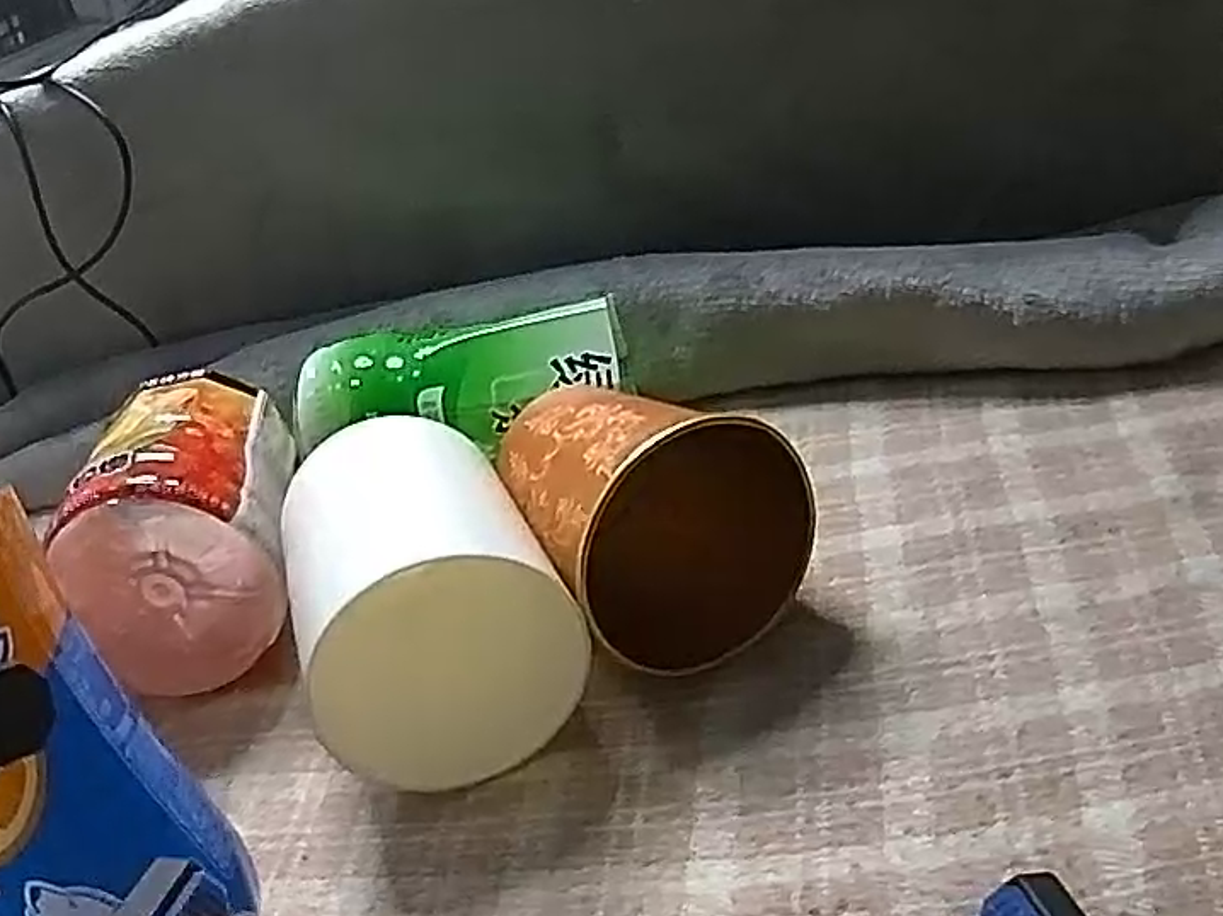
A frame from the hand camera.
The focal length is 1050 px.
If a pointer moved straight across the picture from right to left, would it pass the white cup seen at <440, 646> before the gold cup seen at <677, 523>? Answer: No
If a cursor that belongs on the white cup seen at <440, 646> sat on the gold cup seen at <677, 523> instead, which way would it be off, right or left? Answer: Right
